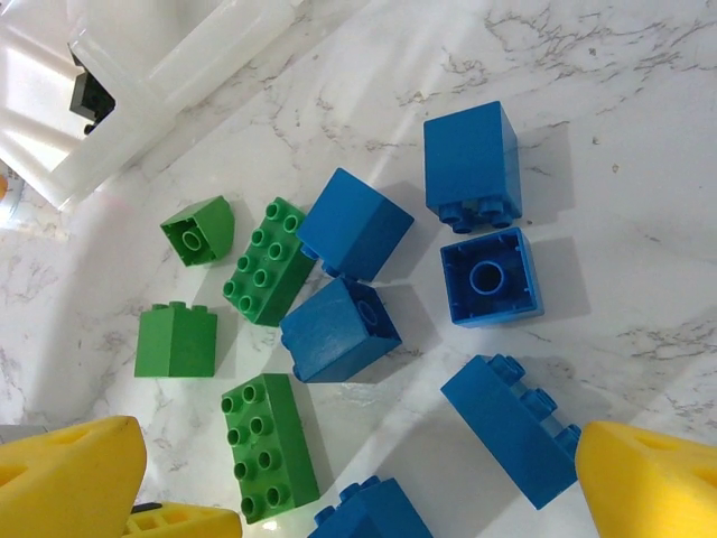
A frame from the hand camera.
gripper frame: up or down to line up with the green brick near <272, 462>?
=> down
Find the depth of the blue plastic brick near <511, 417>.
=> 144 mm
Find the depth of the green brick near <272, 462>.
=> 201 mm
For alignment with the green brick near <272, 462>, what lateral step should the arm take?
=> left 40 mm
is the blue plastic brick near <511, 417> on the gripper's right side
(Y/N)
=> Y
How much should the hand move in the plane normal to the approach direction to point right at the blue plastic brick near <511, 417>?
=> right 49 mm / down 32 mm
